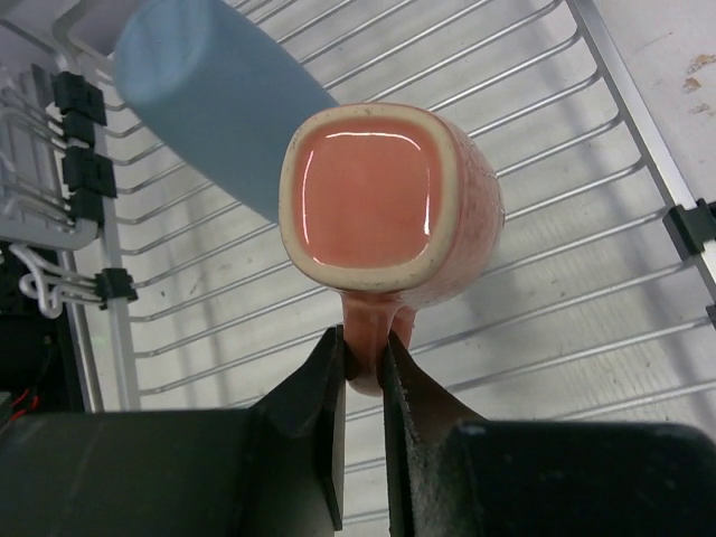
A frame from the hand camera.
The spot at pixel (594, 188) sits 23.9 cm from the camera.
The actual distance between the spot at pixel (149, 90) and the spot at pixel (66, 52) is close to 20.6 cm.
Between the spot at pixel (407, 274) and the spot at pixel (290, 346), the object deeper in the scene is the spot at pixel (290, 346).
The spot at pixel (66, 52) is at a depth of 30.0 cm.
The depth gap between the spot at pixel (149, 90) and the farther spot at pixel (535, 383) is 7.7 cm.
Going straight from the spot at pixel (535, 383) to the spot at pixel (594, 188) covers 11.1 cm.
